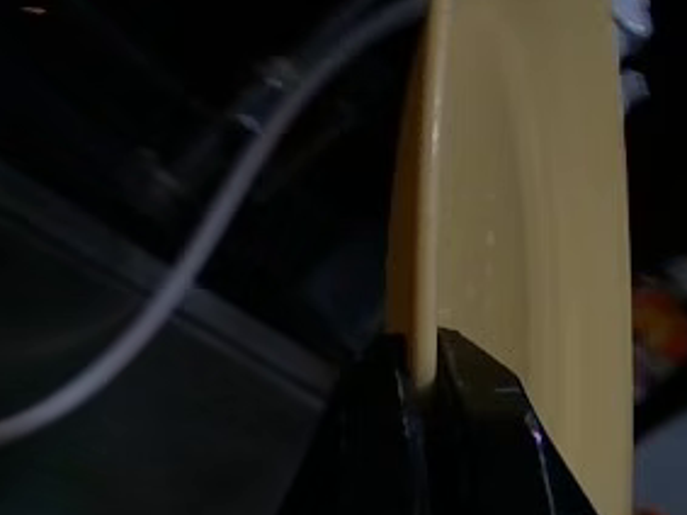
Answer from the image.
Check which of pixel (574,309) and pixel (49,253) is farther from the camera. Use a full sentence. Of pixel (574,309) and pixel (49,253), the one with the larger depth is pixel (49,253).
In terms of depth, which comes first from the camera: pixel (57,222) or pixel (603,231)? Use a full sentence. Between pixel (57,222) and pixel (603,231), the one that comes first in depth is pixel (603,231).
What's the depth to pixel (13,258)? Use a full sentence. The camera depth at pixel (13,258) is 47.0 cm.
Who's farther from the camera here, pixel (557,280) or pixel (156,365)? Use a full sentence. For pixel (557,280) versus pixel (156,365), the deeper object is pixel (156,365).
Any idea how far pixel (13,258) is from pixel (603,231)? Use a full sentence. The Euclidean distance from pixel (13,258) to pixel (603,231) measures 31.6 cm.
